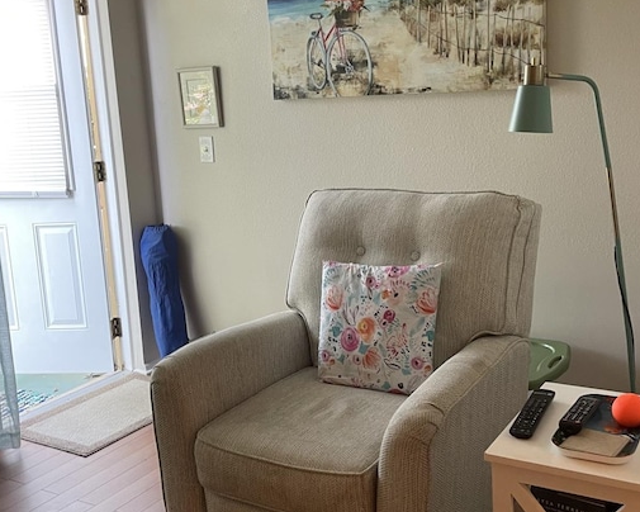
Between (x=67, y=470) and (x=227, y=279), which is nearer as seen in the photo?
(x=67, y=470)

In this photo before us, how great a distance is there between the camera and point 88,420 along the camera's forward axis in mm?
3261

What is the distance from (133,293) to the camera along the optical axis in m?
3.67

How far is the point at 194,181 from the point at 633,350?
201 centimetres

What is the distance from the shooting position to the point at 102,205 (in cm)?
365

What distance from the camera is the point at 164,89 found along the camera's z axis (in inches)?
139

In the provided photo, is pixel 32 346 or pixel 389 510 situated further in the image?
pixel 32 346

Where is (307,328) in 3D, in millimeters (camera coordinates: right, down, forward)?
(-39, 228, 2462)

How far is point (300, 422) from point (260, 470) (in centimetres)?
18

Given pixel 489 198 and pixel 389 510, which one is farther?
pixel 489 198

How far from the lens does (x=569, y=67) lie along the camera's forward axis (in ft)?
8.39

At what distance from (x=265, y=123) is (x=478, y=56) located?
973 mm

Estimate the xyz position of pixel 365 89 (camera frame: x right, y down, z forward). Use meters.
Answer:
(0.17, -0.62, 2.94)

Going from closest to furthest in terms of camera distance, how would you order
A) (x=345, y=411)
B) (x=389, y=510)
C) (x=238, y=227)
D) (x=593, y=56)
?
1. (x=389, y=510)
2. (x=345, y=411)
3. (x=593, y=56)
4. (x=238, y=227)

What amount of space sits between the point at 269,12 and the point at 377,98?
571mm

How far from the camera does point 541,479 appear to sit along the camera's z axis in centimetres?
155

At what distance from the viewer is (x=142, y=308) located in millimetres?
3679

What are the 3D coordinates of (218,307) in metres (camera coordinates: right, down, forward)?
(-0.46, 0.23, 3.61)

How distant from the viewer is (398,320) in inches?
86.2

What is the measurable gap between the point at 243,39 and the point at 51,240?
4.35 feet

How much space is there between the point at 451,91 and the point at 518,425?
56.6 inches

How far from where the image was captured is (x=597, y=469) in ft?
4.88

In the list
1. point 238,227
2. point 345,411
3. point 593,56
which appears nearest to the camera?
point 345,411
